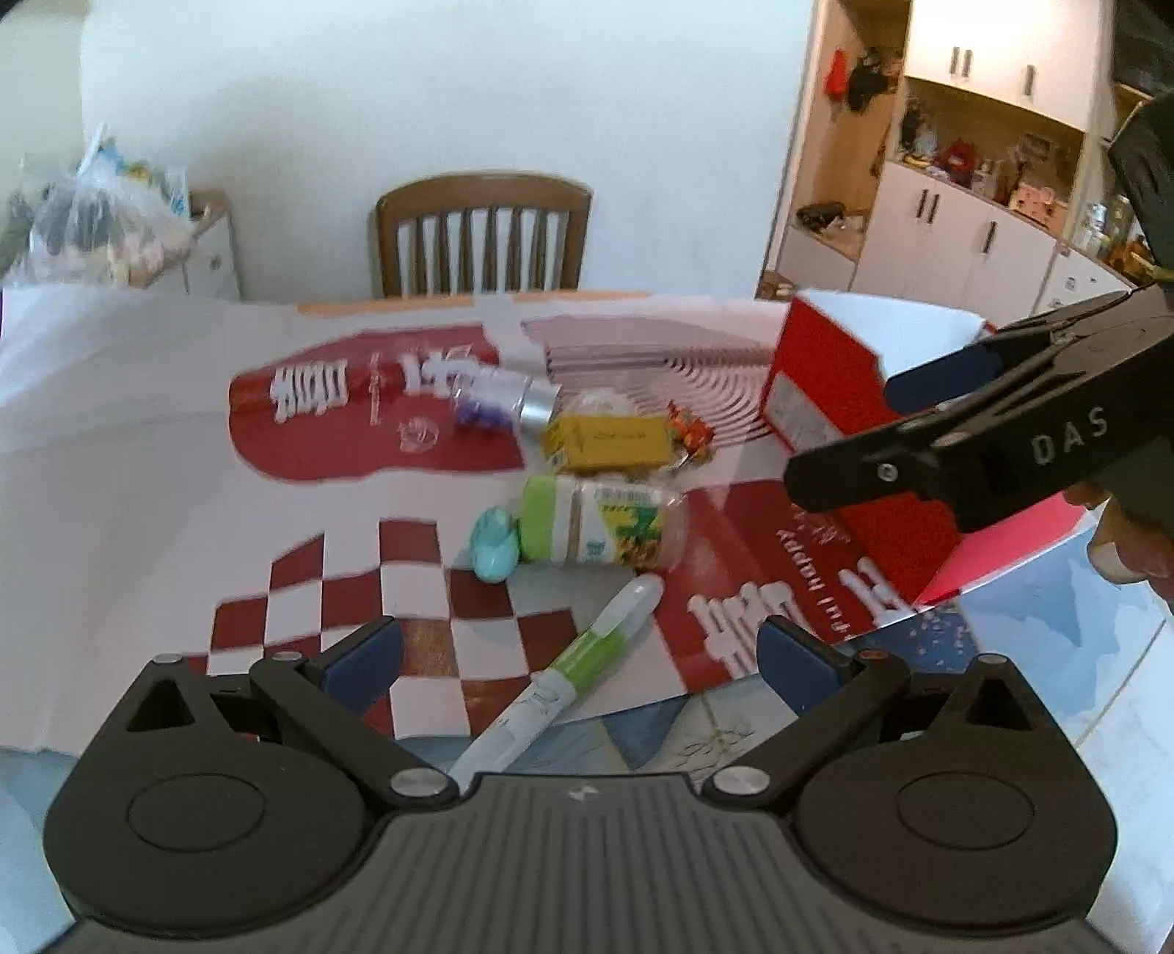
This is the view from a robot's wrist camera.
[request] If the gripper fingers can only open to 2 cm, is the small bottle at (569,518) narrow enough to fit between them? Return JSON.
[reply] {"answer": false}
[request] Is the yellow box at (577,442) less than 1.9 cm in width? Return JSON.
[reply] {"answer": false}
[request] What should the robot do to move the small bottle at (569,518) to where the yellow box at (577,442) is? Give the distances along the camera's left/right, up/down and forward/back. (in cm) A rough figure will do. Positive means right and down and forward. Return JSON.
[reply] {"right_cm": 0, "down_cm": -4, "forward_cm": 4}
